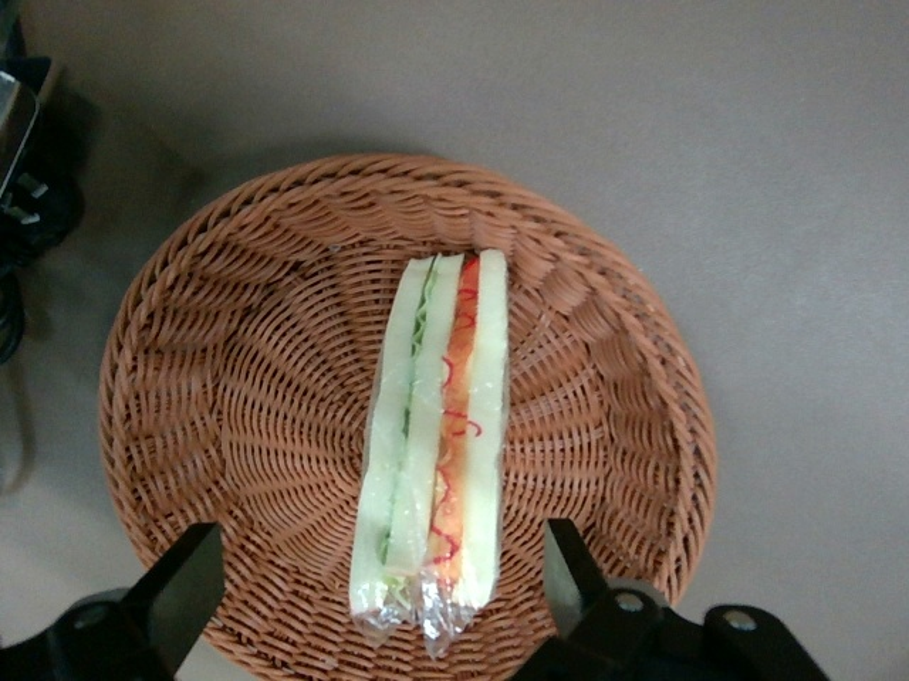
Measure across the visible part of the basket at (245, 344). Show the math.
Physical span ≈ 28.1 cm
Edges: (101, 417), (709, 417)
Span in pixels = 709 - 101 = 608 px
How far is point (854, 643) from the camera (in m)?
0.304
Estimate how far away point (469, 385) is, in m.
0.215
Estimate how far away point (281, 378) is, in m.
0.296
